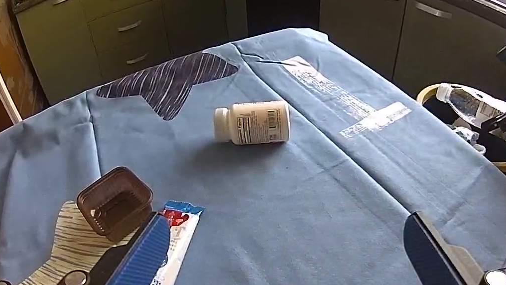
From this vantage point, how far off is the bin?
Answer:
It's 52.6 centimeters away.
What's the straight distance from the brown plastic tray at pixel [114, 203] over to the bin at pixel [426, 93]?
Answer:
About 52.6 centimeters, straight-line.
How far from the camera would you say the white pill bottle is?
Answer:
33.2 centimeters, roughly.
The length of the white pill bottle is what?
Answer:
It comes to about 8.4 centimeters.
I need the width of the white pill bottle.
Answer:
I'd put it at 4.7 centimeters.
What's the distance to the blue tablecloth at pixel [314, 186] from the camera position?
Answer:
Around 31.4 centimeters.
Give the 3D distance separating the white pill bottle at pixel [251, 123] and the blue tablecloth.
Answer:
Around 9.4 centimeters.
